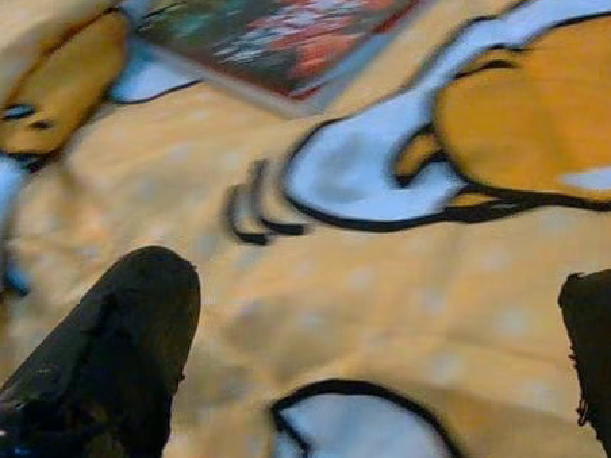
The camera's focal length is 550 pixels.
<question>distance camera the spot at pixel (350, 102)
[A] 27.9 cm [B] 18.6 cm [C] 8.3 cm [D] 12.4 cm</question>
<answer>[A] 27.9 cm</answer>
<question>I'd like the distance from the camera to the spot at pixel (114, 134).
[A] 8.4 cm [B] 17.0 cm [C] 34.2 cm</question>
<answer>[C] 34.2 cm</answer>
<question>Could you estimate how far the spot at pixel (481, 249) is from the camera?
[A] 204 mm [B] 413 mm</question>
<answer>[A] 204 mm</answer>
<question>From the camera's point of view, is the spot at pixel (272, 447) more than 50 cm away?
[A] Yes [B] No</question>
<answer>[B] No</answer>
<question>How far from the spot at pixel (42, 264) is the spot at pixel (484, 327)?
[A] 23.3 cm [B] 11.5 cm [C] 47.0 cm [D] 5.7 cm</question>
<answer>[A] 23.3 cm</answer>
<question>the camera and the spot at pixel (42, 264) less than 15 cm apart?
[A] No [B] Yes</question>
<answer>[A] No</answer>
